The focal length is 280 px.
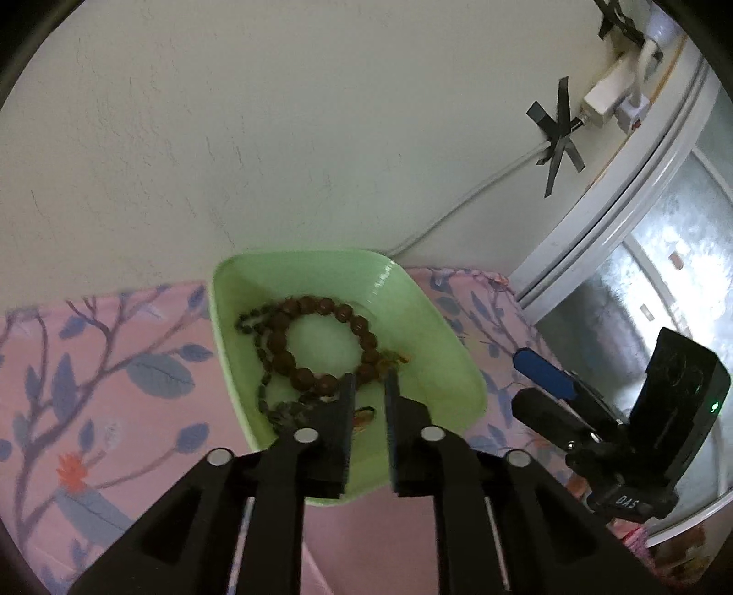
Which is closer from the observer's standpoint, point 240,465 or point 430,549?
point 240,465

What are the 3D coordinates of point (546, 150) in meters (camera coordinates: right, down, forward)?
(0.205, -0.185, 0.235)

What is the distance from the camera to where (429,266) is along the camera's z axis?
0.343 meters

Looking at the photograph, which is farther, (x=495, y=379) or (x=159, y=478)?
(x=495, y=379)

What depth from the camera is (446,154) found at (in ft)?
0.646

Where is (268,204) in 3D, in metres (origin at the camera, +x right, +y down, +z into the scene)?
(-0.066, -0.072, 0.171)

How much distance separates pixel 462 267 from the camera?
38.9 cm

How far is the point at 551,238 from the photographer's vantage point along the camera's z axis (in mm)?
458

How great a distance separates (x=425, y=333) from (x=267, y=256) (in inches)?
5.78

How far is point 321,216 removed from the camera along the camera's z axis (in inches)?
8.00

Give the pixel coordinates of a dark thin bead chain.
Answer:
(261, 352)

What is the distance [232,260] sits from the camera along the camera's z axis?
0.591ft

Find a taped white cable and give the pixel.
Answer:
(457, 205)

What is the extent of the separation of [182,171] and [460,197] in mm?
242

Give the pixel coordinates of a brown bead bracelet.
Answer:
[292, 361]

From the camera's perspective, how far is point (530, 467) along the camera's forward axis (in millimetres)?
60

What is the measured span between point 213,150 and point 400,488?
0.174 meters

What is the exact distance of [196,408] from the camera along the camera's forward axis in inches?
5.91

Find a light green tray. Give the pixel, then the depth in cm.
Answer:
(412,292), 25.4 cm

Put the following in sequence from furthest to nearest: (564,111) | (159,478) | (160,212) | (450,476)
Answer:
1. (564,111)
2. (160,212)
3. (159,478)
4. (450,476)

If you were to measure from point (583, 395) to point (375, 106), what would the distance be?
0.249 metres
